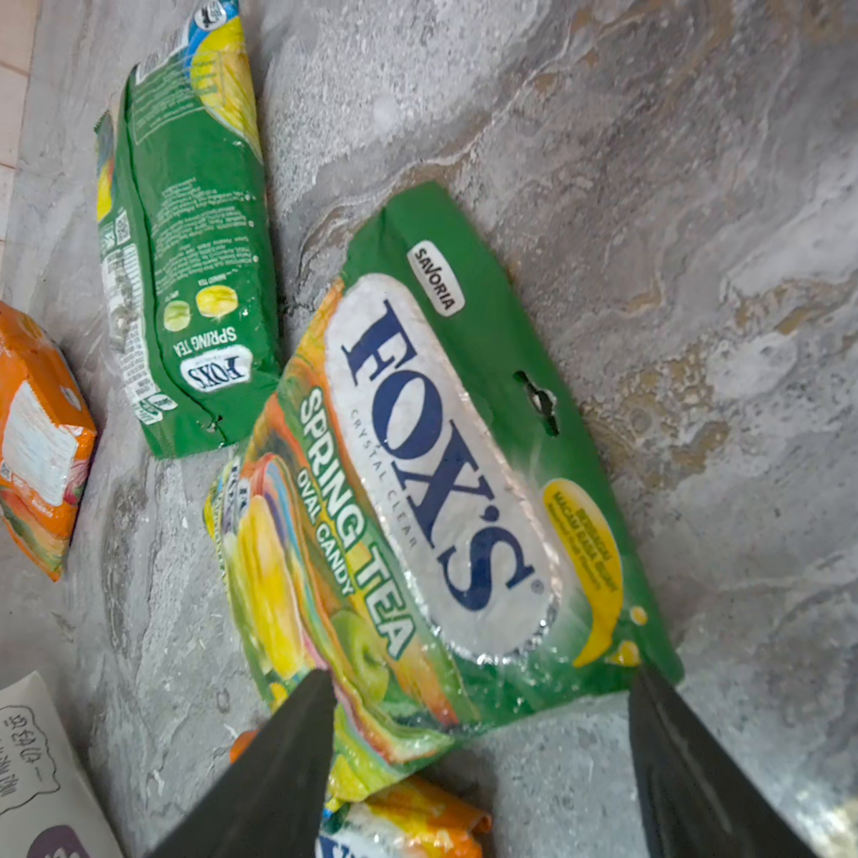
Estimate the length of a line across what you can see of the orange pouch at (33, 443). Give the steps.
Physical span ≈ 16.1 cm
Edge pixels: (30, 557), (38, 326)
Span in the image = sqrt((38 - 30)^2 + (557 - 326)^2) = 231 px
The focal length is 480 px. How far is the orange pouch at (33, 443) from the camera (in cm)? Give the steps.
Distance = focal length * physical span / span in the image = 480 * 16.1 / 231 = 33.5 cm
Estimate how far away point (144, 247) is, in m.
0.207
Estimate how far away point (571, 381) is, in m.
0.129
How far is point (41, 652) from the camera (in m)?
0.418
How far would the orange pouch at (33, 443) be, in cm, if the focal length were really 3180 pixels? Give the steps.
Distance = focal length * physical span / span in the image = 3180 * 16.1 / 231 = 221.6 cm
